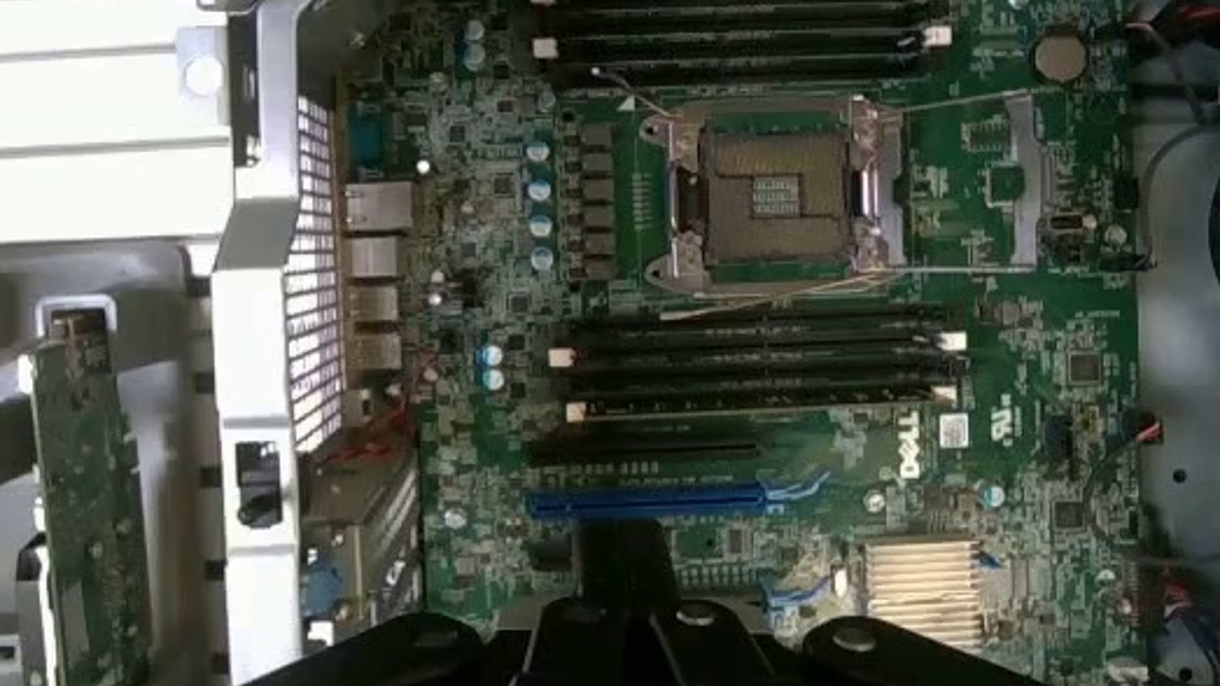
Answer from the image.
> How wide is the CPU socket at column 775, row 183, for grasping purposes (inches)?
About 3.2 inches across.
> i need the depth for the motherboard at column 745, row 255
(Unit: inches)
About 13.9 inches from the camera.
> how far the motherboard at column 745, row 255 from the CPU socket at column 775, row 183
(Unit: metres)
Best guess: 0.031 metres.
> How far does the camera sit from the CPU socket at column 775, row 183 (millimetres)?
355 millimetres or so.
